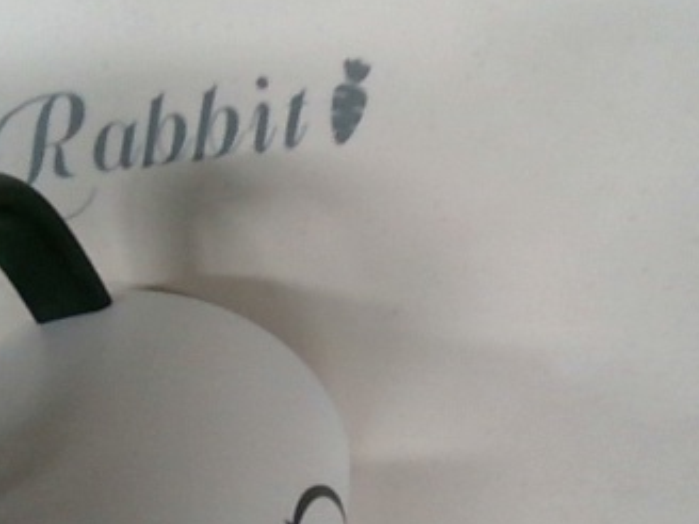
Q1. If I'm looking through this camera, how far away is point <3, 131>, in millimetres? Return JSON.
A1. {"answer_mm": 181}

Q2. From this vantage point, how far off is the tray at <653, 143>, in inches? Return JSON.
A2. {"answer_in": 6.6}

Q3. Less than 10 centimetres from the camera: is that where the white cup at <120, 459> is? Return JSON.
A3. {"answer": false}

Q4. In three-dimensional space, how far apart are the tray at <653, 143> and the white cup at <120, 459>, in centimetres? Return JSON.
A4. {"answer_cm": 11.9}

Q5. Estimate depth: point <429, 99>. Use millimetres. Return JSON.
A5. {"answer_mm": 170}

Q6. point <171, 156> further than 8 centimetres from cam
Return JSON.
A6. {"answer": true}

